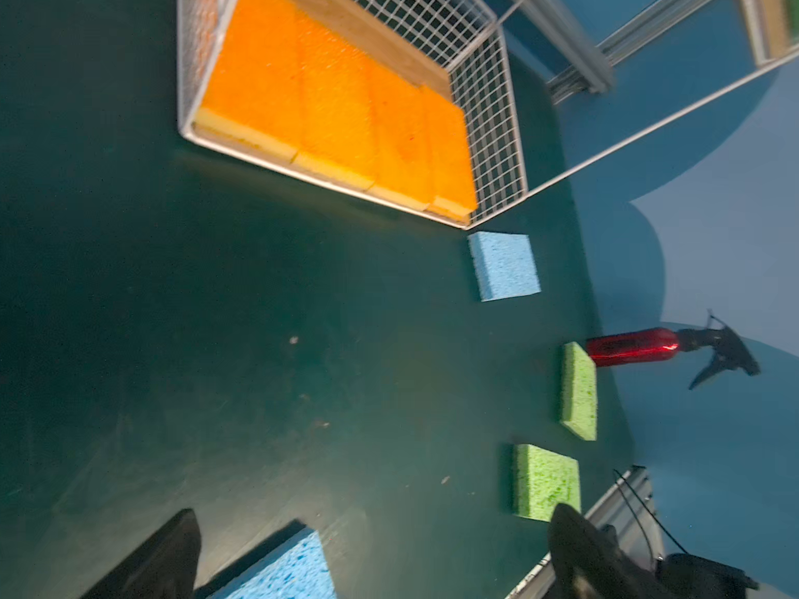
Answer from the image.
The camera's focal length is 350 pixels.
Reading the picture like a line of English text, which of the orange sponge @ (338,150) or the blue sponge @ (500,251) would you reach last?
A: the blue sponge
B: the orange sponge
A

Under the convention that brightness falls off with distance from the lens in a depth image, which object shows up more brightly, the orange sponge @ (338,150) or the blue sponge @ (500,251)?
A: the blue sponge
B: the orange sponge
B

Is it true that the orange sponge @ (338,150) is closer to the camera than the blue sponge @ (500,251)?
A: no
B: yes
B

If I tell you to grab whichever is farther left in the image, which do you take, the orange sponge @ (338,150) or the blue sponge @ (500,251)?
A: the orange sponge
B: the blue sponge
A

